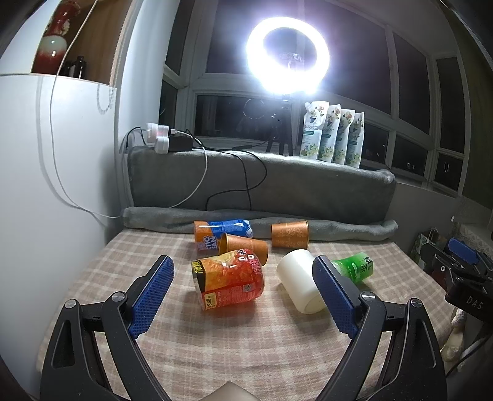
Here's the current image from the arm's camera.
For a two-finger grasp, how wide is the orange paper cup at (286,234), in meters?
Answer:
Roughly 0.058 m.
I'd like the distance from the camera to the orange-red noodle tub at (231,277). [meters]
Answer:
Roughly 0.247 m.
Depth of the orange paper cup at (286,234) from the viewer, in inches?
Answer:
Roughly 16.5 in.
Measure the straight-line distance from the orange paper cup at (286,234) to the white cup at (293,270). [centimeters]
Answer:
Roughly 14.0 cm.
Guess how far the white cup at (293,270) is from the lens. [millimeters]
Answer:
Roughly 285 mm.
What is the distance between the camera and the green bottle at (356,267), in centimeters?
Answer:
Roughly 29.3 cm.
